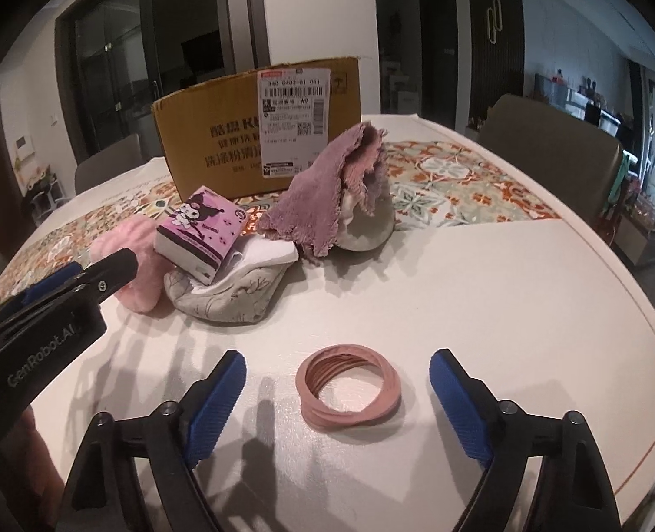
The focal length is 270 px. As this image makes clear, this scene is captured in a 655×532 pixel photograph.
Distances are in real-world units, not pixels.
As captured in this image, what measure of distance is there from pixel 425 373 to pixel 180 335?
0.528 feet

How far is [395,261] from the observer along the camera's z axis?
19.9 cm

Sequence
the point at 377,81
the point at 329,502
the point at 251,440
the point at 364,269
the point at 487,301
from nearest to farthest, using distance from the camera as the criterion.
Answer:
1. the point at 329,502
2. the point at 251,440
3. the point at 487,301
4. the point at 364,269
5. the point at 377,81

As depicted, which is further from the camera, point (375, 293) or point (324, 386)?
point (375, 293)

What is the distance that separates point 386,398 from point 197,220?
16.6cm

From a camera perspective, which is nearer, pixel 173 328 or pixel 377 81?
pixel 173 328

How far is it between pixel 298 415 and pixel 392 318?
8.1 centimetres

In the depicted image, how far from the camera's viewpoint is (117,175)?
673 millimetres

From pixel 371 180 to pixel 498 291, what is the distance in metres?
0.12

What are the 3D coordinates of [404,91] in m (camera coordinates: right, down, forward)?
(0.972, -2.294, 2.867)

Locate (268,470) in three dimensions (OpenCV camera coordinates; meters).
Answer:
(-0.029, 0.096, 0.098)

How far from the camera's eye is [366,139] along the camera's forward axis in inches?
7.43

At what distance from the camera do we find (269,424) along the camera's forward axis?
116 millimetres

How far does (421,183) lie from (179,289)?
280mm

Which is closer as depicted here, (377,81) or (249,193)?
(249,193)

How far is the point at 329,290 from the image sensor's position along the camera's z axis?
183mm

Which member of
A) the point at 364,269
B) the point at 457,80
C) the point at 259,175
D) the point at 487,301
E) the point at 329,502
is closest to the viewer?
the point at 329,502

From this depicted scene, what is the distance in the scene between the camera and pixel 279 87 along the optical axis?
226 millimetres

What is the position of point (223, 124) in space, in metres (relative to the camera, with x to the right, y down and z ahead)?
(-0.112, -0.153, 0.244)

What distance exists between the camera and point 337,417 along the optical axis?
0.10 m

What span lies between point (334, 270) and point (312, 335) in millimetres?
57

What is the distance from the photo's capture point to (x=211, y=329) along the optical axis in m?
0.17

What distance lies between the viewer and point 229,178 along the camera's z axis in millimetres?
289
